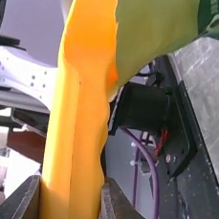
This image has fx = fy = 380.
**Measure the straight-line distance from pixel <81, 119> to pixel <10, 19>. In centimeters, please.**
63.1 cm

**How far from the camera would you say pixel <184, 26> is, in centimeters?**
18.7 cm

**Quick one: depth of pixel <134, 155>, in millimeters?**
613 mm

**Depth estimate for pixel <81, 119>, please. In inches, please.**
5.5 in

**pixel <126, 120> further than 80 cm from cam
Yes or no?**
no

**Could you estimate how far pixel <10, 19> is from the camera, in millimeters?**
719 mm

